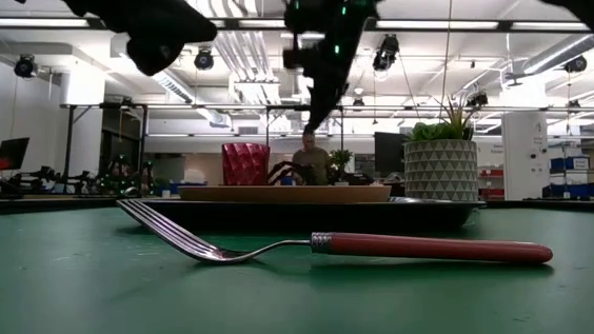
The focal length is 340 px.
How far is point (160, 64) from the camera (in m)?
0.402
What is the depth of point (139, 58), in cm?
36.6
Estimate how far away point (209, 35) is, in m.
0.315
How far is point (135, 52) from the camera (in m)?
0.368
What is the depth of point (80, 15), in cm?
33.7
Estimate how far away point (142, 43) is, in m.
0.334
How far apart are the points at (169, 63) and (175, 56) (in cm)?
1.3
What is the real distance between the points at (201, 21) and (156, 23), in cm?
3.9
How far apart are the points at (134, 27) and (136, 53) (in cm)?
4.3
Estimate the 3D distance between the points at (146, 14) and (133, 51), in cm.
8.7
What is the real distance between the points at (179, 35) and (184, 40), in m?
0.008
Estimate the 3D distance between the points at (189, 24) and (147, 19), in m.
0.034
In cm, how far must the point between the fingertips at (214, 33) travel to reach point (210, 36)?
0.6
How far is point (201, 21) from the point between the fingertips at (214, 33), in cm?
1.4
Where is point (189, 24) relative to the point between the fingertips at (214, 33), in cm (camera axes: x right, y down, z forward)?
-2.0, -0.4, -1.0
